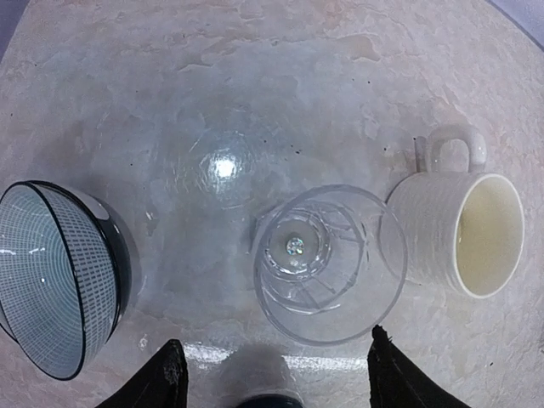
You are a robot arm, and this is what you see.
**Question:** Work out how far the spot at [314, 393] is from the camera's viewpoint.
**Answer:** 23.6 cm

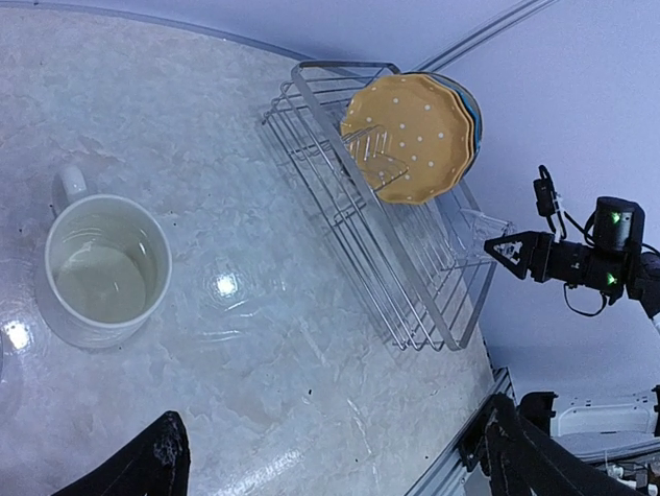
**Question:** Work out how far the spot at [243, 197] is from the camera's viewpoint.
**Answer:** 41.1 cm

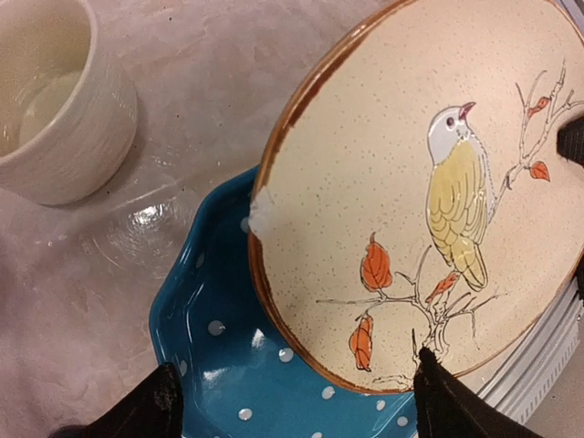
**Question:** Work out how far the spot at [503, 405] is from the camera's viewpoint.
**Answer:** 26.2 cm

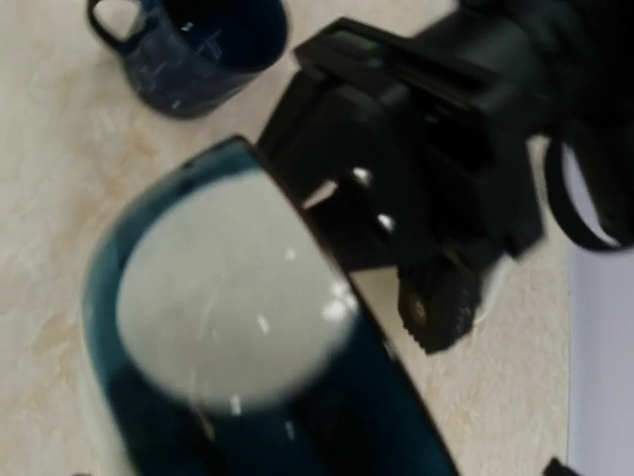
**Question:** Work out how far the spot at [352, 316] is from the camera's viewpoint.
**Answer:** 7.3 cm

